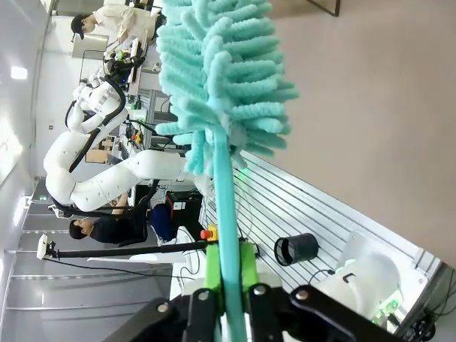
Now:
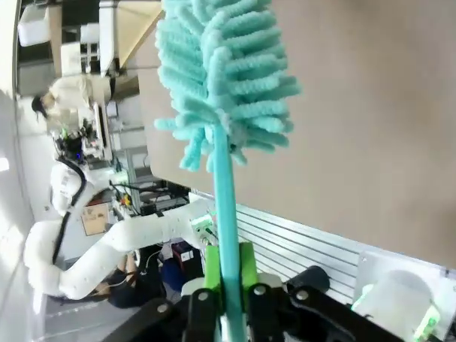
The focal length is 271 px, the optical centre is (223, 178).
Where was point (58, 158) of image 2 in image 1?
[104, 77]
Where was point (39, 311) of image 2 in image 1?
[17, 224]
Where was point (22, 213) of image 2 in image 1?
[26, 126]
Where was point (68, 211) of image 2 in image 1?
[99, 128]
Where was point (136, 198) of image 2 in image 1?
[147, 138]
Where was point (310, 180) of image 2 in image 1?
[335, 156]
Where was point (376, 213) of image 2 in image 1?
[378, 194]
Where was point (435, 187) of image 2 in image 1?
[425, 186]
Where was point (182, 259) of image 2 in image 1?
[174, 208]
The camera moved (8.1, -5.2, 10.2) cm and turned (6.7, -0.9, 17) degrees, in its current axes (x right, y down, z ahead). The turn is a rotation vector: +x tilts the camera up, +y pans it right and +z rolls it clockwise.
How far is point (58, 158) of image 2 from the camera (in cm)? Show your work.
In image 1: (104, 77)
Lens distortion: too large to triangulate
Depth by eye ≈ 85.6 cm
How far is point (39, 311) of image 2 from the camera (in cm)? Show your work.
In image 1: (17, 224)
Lens distortion: too large to triangulate
Depth by eye ≈ 351.6 cm
